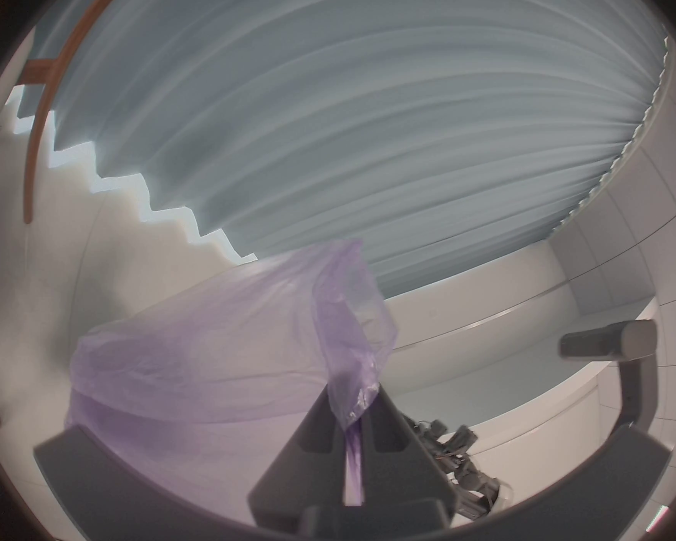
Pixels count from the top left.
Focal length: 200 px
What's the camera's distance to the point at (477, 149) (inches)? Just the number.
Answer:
21.5
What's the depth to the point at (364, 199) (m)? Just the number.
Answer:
0.730
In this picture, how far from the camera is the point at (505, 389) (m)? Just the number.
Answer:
1.265
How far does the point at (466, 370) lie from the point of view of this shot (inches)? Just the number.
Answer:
64.2
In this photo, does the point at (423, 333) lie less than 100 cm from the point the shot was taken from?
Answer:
no
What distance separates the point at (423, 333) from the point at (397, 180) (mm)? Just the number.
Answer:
1707
